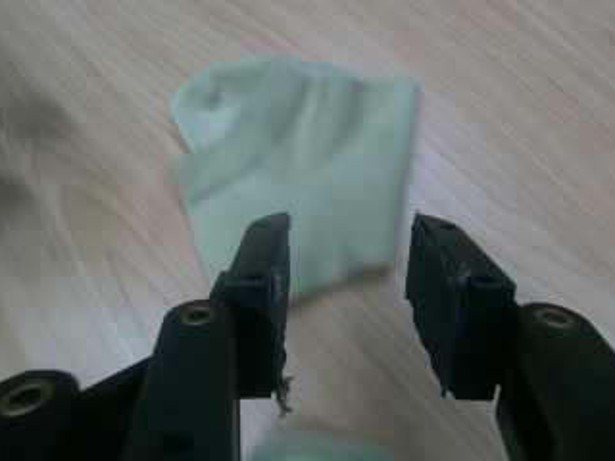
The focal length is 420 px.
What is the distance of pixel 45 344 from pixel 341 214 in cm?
12.3

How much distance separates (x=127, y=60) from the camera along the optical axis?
0.658ft

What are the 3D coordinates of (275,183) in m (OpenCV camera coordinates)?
(-0.012, -0.018, 0.158)

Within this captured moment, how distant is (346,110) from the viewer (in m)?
0.17

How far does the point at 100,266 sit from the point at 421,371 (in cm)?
12.9

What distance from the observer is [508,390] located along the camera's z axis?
73 mm

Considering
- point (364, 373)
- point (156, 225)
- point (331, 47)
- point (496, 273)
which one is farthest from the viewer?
point (331, 47)

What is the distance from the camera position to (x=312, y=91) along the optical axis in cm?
16.1

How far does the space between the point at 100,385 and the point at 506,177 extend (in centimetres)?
15.8

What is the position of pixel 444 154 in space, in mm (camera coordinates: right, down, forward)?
(57, -31, 172)

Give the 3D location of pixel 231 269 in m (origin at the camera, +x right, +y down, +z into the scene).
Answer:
(-0.015, 0.008, 0.080)

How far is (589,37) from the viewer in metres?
0.19

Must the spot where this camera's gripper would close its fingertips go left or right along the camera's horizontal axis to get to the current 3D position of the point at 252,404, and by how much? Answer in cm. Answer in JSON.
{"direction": "left", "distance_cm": 2.8}

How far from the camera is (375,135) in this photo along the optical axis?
16.5 cm

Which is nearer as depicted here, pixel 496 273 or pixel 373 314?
pixel 496 273

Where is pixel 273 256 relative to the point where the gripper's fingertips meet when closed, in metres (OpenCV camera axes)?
(-0.016, -0.003, -0.026)

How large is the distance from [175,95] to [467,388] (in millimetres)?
167

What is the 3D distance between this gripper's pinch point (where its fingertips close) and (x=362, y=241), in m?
0.05

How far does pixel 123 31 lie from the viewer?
20.7 cm

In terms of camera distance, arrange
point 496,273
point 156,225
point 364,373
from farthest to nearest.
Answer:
1. point 156,225
2. point 364,373
3. point 496,273

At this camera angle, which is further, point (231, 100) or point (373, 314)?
point (231, 100)

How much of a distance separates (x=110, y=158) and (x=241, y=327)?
0.14 meters

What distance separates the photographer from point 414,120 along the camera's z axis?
0.18 m

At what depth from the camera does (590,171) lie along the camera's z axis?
0.17 metres

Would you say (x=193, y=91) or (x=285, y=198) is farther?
(x=193, y=91)

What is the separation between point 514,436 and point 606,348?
0.02m

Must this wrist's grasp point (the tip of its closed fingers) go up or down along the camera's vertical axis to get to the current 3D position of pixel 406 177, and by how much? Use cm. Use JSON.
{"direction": "up", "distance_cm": 3.0}
